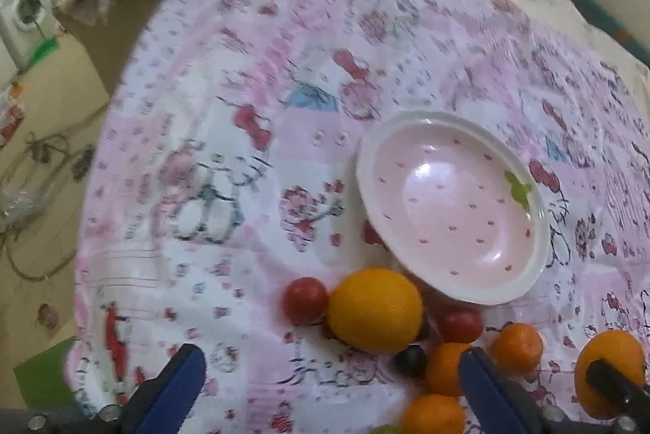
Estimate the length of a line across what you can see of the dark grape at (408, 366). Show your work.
Physical size ≈ 2.3 cm
Edges: (398, 373), (426, 355)
Apparent size = √((426 - 398)² + (373 - 355)²) = 33 px
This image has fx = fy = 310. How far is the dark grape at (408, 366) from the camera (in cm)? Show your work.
Depth = focal length × physical size / apparent size = 310 × 2.3 / 33 = 21.6 cm
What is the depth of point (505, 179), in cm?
27.7
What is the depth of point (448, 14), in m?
0.38
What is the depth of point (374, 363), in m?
0.20
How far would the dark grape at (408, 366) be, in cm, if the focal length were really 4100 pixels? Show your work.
Depth = focal length × physical size / apparent size = 4100 × 2.3 / 33 = 285.8 cm
